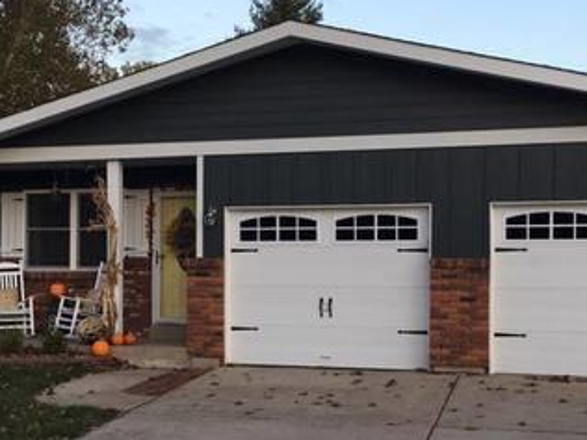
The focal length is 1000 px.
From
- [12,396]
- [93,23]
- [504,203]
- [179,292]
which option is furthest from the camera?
[93,23]

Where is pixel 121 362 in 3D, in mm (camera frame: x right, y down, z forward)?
(-2134, 1775, 12215)

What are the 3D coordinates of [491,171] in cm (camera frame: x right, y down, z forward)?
(224, -54, 1173)

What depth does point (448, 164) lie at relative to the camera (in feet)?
38.9

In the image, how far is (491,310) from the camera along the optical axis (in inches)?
462

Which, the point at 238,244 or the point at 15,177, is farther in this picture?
the point at 15,177

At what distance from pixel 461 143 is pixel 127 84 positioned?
4094mm

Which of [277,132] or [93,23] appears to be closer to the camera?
[277,132]

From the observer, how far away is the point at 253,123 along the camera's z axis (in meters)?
12.4

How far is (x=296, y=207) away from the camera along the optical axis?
1227cm

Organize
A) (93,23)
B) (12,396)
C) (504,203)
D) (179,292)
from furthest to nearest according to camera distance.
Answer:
(93,23)
(179,292)
(504,203)
(12,396)

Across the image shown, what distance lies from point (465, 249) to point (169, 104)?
162 inches

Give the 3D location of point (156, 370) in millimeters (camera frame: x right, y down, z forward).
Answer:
(-1648, 1816, 11902)

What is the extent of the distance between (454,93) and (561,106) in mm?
1192

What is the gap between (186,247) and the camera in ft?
46.9

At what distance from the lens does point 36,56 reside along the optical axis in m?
34.1

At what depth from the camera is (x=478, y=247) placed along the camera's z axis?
11.7m

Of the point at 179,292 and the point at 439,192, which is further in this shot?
the point at 179,292

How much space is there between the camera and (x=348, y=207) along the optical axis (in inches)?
478

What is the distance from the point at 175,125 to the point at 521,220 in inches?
172

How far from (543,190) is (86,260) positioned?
7016 millimetres

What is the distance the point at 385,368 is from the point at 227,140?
3407mm

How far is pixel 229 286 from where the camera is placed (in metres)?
12.5
